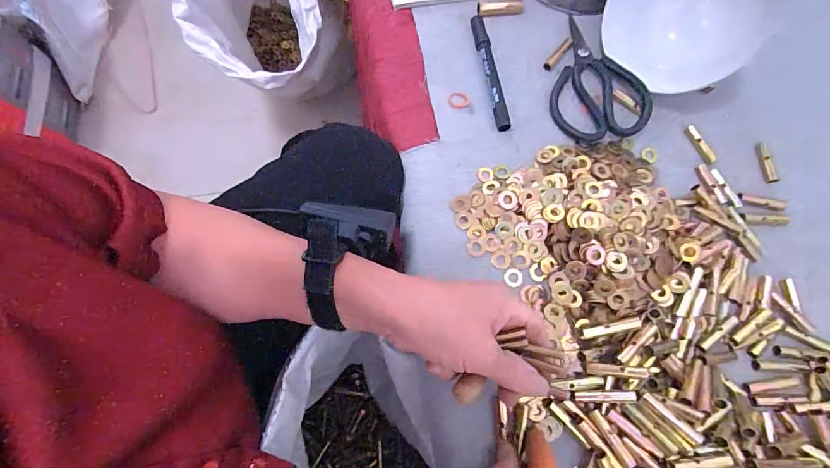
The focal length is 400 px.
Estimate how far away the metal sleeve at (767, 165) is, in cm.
40.7
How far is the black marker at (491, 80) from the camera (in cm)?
42.0
